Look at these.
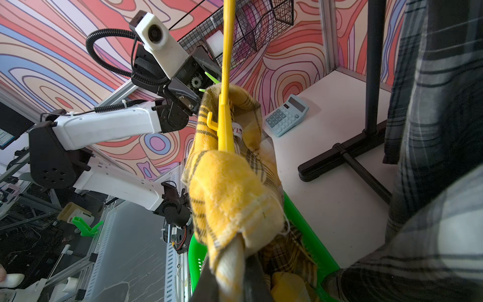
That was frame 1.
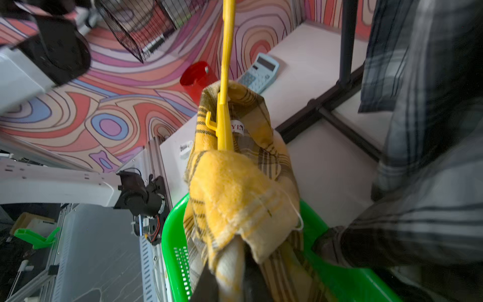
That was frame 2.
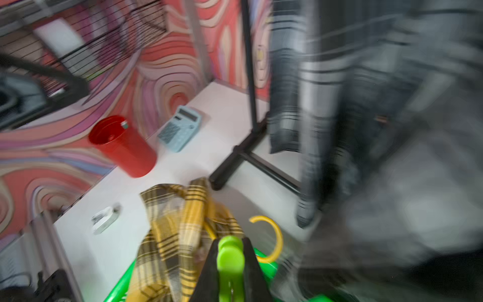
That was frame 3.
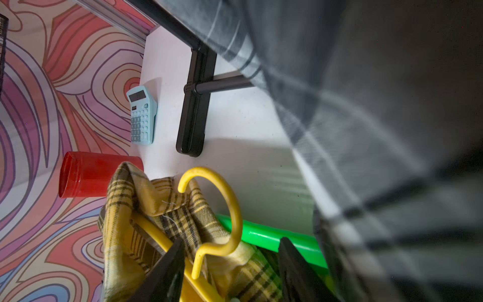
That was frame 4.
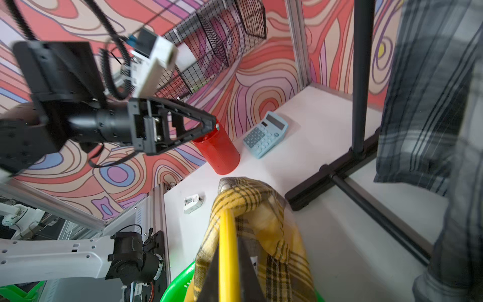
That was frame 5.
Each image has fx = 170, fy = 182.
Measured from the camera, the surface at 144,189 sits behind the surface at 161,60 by 46.4 centimeters.
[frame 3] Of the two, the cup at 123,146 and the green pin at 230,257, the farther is the cup.
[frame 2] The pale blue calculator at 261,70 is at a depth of 56.9 centimeters.
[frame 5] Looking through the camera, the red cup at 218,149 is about 51.2 centimeters away.
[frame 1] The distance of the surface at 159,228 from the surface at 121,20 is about 64.5 centimeters.
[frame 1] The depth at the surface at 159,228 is 63.1 centimeters.
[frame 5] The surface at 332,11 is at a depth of 48.3 centimeters.
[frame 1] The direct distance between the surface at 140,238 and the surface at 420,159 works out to 78.3 centimeters.
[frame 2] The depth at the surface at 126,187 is 40.5 centimeters.
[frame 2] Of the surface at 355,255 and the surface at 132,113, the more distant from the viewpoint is the surface at 132,113.
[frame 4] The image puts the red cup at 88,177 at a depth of 37.5 centimeters.
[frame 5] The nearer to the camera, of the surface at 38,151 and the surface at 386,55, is the surface at 38,151.
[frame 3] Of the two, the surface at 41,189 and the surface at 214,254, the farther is the surface at 41,189.
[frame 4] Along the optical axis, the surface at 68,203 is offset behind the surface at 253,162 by 23.4 centimeters.
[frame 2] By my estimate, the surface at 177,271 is 31.1 centimeters from the camera.
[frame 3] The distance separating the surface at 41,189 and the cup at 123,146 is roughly 30.1 centimeters.
